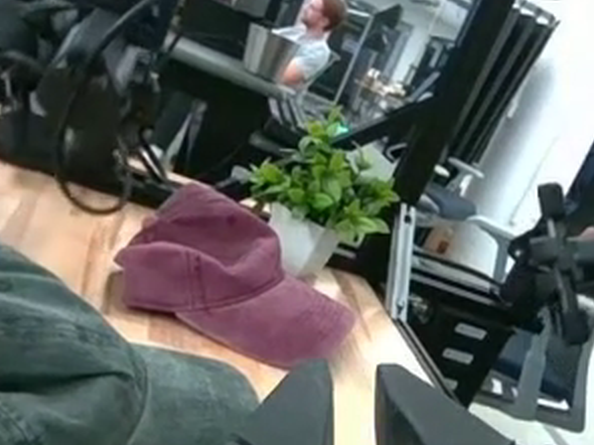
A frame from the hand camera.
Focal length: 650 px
Prompt: Could you estimate how far the central green hat at (15, 381) is from the camera? (Unit: centimetres)
Response: Looks like 31.4 centimetres.

Prompt: Could you estimate how far the spot at pixel (321, 214) is from the camera? (Unit: centimetres)
Response: Looks like 71.2 centimetres.

Prompt: Could you estimate how far the spot at pixel (172, 345) is from the camera? (Unit: centimetres)
Response: Looks like 51.1 centimetres.

Prompt: Could you estimate how far the spot at pixel (359, 405) is from the camera? (Unit: centimetres)
Response: Looks like 54.2 centimetres.

Prompt: Could you estimate how far the spot at pixel (200, 401) is from the camera? (Unit: centimetres)
Response: Looks like 37.4 centimetres.

Prompt: Could you estimate how far the spot at pixel (464, 93) is from the camera? (Unit: centimetres)
Response: Looks like 80.0 centimetres.

Prompt: Which one's nearer, the spot at pixel (198, 113) or the spot at pixel (476, 423)?
Response: The spot at pixel (476, 423) is nearer the lens.

